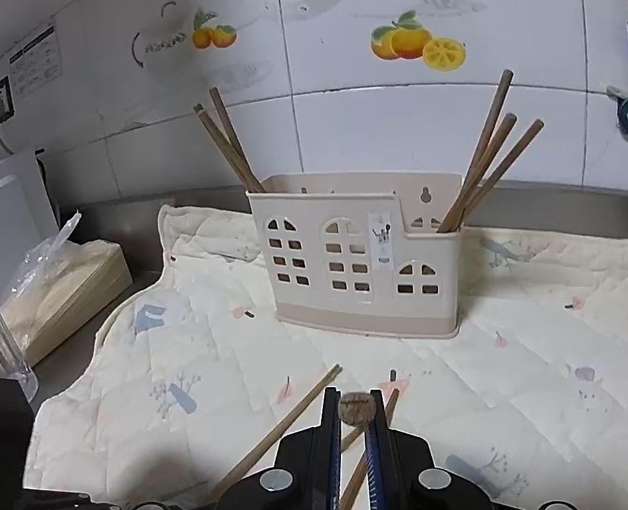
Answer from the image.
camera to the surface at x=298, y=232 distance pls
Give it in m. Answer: 0.371
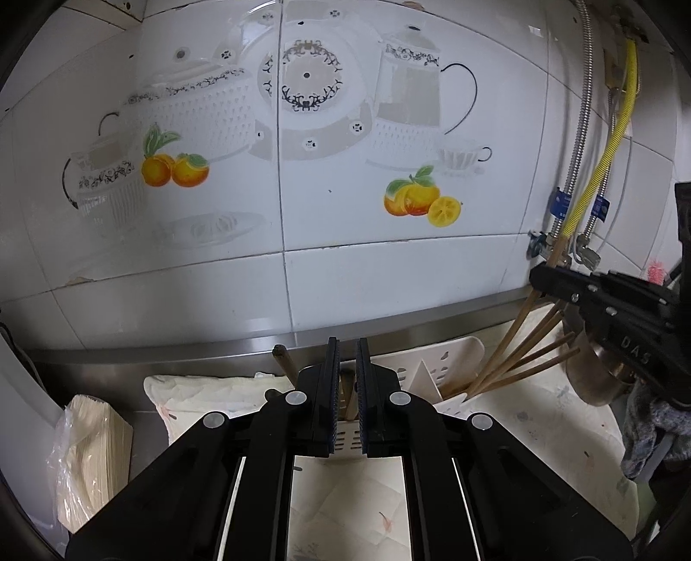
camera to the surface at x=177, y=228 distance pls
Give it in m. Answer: 0.206
